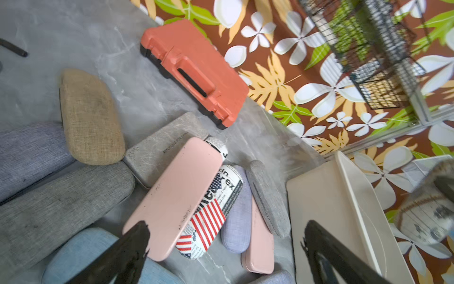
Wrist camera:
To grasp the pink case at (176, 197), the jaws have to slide left.
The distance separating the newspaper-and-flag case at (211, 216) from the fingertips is 18.2 cm.
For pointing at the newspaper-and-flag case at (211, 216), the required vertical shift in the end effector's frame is down.
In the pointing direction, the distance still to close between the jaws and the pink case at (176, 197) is 10.6 cm.
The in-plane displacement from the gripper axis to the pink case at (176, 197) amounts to 7.0 cm left and 8.2 cm down.
